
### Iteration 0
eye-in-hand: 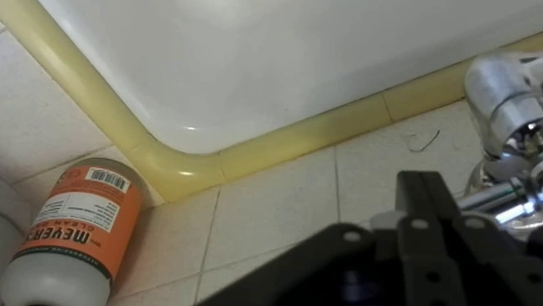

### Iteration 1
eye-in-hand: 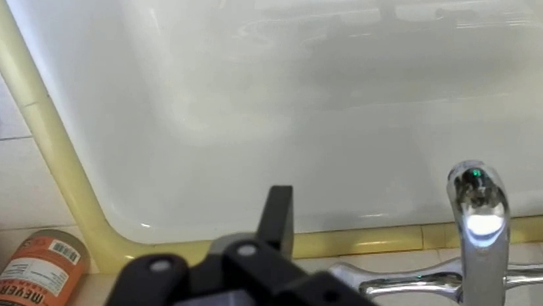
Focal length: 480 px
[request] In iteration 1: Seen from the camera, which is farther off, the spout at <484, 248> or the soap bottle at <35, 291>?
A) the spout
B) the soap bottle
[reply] B
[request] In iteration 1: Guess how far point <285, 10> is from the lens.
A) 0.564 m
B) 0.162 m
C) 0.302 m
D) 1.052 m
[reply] A
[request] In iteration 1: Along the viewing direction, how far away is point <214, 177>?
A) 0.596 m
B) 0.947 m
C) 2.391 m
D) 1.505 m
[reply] A
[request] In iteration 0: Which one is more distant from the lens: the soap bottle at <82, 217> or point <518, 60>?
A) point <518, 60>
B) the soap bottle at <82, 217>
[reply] B
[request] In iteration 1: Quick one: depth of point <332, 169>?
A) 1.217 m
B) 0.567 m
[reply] B
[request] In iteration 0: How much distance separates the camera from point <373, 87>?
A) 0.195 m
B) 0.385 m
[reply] B
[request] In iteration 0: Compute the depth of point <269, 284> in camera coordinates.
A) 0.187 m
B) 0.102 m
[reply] B
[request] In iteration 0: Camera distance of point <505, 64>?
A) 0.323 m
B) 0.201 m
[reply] B
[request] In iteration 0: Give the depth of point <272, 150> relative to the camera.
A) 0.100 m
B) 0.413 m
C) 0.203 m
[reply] B
